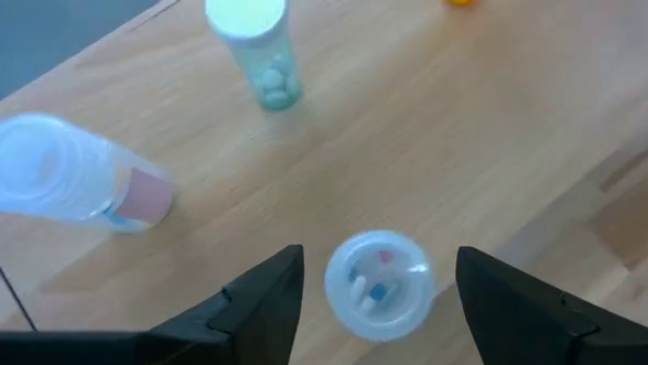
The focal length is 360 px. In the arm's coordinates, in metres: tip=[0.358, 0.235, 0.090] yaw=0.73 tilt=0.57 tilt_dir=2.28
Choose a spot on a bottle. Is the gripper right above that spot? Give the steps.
Bottle: at (77, 180)
Where the gripper would land: (387, 263)
Error right in the picture ≈ -0.096 m
Error up in the picture ≈ 0.025 m
Picture right, in the arm's axes = (cos(yaw), sin(yaw)) = (cos(0.73), sin(0.73)) = (0.745, 0.667)
Picture up, in the arm's axes = (-sin(yaw), cos(yaw)) = (-0.667, 0.745)
Move = error right × picture right + error up × picture up = -0.096 × (0.745, 0.667) + 0.025 × (-0.667, 0.745) = (-0.088, -0.045) m
Goal = tip + move = (0.358, 0.235) + (-0.088, -0.045) = (0.270, 0.190) m
Distance to move = √((-0.088)² + (-0.045)²) = 0.099 m
Lined up (within 0.02 m)? 0.099 ≥ 0.02, so no
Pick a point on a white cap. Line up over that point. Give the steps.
White cap: at (246, 21)
Where the gripper would land: (387, 263)
Error right in the picture ≈ -0.045 m
Error up in the picture ≈ 0.075 m
Picture right, in the arm's axes = (cos(yaw), sin(yaw)) = (cos(0.73), sin(0.73)) = (0.745, 0.667)
Picture up, in the arm's axes = (-sin(yaw), cos(yaw)) = (-0.667, 0.745)
Move = error right × picture right + error up × picture up = -0.045 × (0.745, 0.667) + 0.075 × (-0.667, 0.745) = (-0.084, 0.026) m
Goal = tip + move = (0.358, 0.235) + (-0.084, 0.026) = (0.274, 0.261) m
Distance to move = √((-0.084)² + 0.026²) = 0.088 m
Lined up already (within 0.02 m)? 0.088 ≥ 0.02, so no
